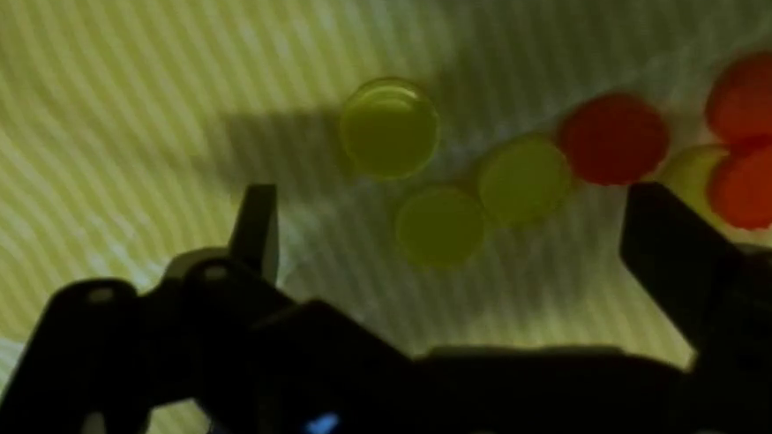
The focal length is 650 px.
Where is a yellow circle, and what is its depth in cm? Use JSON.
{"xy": [390, 127], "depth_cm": 20.5}
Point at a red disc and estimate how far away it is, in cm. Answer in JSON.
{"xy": [614, 138], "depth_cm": 20.6}
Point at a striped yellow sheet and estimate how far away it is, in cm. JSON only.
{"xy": [118, 33], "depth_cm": 20.3}
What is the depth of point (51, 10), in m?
0.202
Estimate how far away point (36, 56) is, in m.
0.206
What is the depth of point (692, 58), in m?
0.198
